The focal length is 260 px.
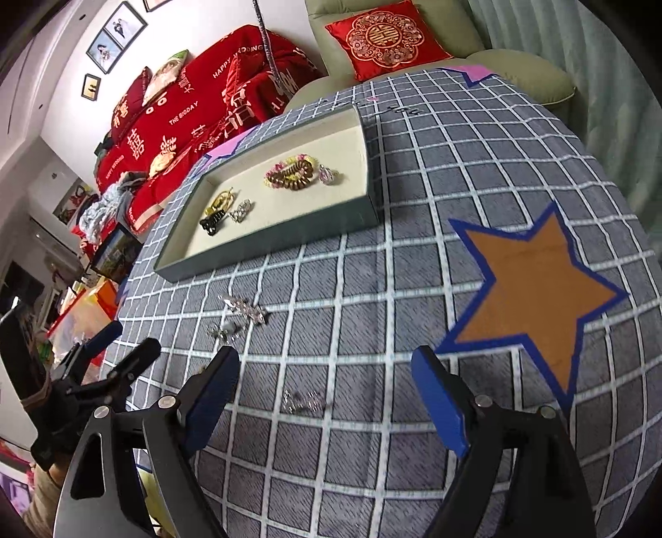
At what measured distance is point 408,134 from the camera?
25.2cm

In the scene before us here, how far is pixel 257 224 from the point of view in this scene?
10.78 inches

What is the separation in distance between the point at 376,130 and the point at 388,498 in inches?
14.48

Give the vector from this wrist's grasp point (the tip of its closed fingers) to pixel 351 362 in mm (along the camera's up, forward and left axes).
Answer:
(-14, 28, -17)

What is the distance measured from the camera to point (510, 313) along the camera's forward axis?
0.412ft

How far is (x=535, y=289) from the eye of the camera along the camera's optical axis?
123 millimetres

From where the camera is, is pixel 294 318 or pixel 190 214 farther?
pixel 190 214

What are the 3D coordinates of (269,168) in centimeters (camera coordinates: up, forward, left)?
(16.9, 34.2, 8.0)

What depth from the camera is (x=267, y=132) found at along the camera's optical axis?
1.480 ft

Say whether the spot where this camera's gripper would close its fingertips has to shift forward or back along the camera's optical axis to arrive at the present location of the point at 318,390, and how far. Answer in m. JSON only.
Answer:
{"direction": "forward", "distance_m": 0.028}

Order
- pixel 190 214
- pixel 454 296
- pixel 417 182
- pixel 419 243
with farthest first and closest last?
pixel 190 214, pixel 417 182, pixel 419 243, pixel 454 296

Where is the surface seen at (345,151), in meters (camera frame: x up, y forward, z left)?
(0.161, 0.281, -0.026)

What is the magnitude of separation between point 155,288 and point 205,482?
0.949ft

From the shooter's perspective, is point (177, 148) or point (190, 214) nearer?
point (190, 214)

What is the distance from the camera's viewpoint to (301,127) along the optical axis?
0.315m

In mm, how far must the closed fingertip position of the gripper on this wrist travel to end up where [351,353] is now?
37

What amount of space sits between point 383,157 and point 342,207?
11.0cm

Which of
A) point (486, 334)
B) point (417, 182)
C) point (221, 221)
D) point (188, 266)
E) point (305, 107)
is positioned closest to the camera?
point (486, 334)

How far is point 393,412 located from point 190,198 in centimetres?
40.9

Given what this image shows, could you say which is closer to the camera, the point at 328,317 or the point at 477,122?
the point at 328,317

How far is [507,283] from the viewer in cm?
13.5

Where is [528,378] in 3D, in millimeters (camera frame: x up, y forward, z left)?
(-54, 102, -116)

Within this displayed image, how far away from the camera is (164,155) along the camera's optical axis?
140.5 cm

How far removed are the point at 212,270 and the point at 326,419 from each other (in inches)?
8.27

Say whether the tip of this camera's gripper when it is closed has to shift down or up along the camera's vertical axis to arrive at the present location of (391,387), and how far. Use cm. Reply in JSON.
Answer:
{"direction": "down", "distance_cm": 2.5}

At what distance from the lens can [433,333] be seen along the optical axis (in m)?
0.143

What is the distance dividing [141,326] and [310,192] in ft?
0.999
